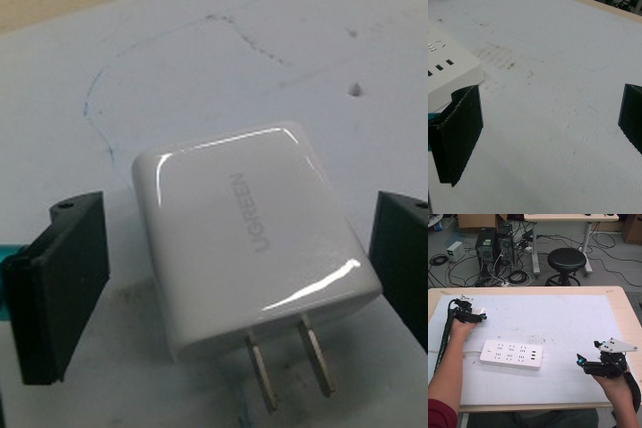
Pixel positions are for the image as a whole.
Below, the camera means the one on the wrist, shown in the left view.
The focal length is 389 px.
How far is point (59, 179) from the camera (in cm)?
12.5
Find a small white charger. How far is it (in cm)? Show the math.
Location: (252, 236)
Opposite edges: (160, 291), (360, 247)
Size in the image = √((360 − 160)² + (291 − 247)²) = 205 px
True size ≈ 4.6 cm
Distance = focal length × true size ÷ size in the image = 389 × 4.6 ÷ 205 = 8.7 cm
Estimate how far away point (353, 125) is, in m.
0.135
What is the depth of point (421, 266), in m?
0.075
